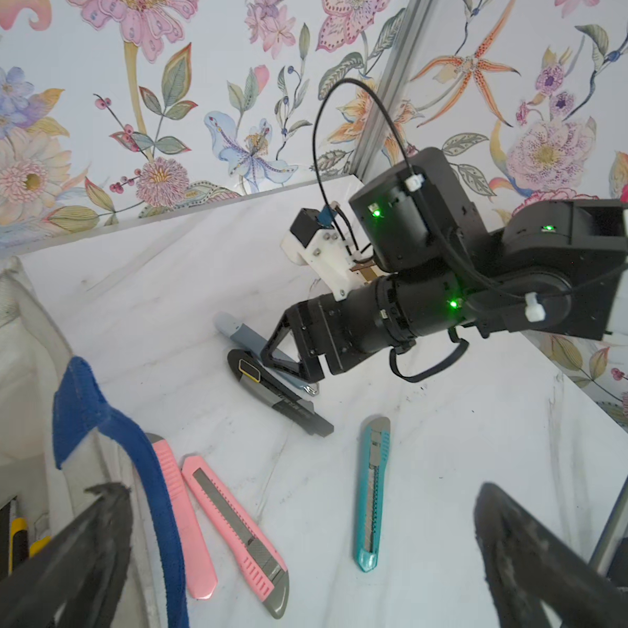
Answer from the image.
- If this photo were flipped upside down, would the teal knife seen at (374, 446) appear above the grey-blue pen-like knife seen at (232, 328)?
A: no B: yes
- B
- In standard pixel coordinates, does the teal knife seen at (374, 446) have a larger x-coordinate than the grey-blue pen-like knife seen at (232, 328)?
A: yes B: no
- A
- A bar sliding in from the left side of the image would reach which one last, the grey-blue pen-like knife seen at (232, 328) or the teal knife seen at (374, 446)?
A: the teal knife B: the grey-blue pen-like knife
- A
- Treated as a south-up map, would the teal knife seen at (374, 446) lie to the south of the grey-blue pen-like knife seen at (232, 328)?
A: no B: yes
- A
